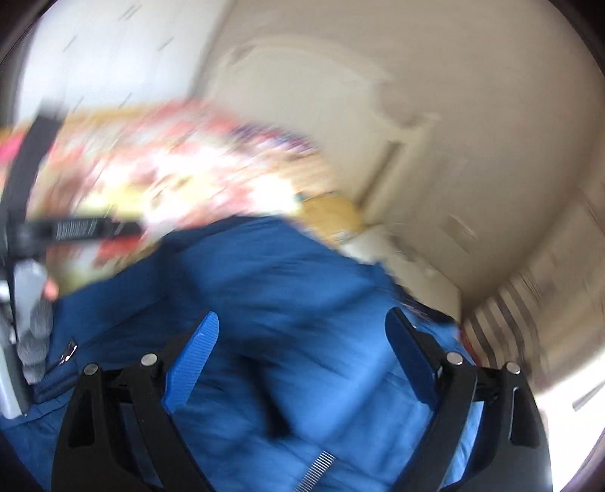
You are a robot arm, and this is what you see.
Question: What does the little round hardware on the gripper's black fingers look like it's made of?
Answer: The small round fasteners look like they are made of silvery metal.

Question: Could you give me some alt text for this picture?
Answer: A gripper reaches toward a blue zip-up garment in a bedroom, with a floral-covered bed behind it.

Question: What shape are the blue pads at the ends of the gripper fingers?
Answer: Flat, slim strips with rounded tips

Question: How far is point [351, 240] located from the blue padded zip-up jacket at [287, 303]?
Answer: 23 inches

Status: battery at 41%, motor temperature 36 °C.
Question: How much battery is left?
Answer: The battery is at 41%.

